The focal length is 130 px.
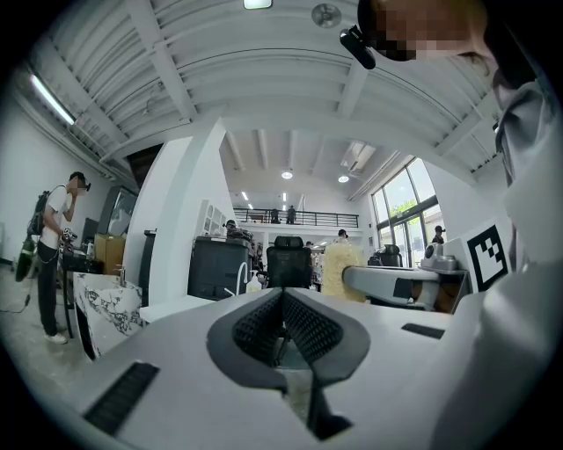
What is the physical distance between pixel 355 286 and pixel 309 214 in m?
7.457

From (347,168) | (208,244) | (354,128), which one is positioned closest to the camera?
(208,244)

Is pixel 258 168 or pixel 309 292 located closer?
pixel 309 292

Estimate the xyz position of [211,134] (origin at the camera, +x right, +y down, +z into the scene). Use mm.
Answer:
(-748, -948, 1138)

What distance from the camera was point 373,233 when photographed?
19.548 feet

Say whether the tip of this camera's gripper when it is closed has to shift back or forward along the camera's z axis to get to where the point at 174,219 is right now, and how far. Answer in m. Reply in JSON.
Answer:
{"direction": "forward", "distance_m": 0.739}

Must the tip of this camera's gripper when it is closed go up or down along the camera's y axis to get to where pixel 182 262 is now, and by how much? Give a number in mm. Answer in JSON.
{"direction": "down", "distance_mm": 257}

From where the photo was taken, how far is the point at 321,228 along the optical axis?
713.4cm

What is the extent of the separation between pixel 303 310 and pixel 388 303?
0.099m

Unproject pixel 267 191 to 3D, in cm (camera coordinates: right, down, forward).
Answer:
(-78.3, -173.6, 687.3)

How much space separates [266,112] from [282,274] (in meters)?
1.872

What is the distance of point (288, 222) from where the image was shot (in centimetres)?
733.9

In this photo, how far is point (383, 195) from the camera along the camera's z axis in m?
5.486

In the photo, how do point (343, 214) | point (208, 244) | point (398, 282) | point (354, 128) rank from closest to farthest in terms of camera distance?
point (398, 282) → point (208, 244) → point (354, 128) → point (343, 214)

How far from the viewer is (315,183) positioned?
718.7 cm

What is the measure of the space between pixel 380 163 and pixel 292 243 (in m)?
5.728

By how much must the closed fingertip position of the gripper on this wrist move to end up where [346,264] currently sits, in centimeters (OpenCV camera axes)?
(7.2, -0.1, 4.4)

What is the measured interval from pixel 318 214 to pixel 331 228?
1.056m

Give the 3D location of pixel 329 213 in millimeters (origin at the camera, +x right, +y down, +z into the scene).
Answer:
(2683, -611, 7327)

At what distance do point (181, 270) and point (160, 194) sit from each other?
1.314 m

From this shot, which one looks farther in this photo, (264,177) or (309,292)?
(264,177)

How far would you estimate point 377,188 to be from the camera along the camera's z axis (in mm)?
5806

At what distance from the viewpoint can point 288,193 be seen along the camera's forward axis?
7.125m

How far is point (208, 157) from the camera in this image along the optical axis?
1179mm

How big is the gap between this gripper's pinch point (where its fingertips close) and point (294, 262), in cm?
148.7

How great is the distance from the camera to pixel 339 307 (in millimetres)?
69

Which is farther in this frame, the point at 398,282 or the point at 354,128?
the point at 354,128
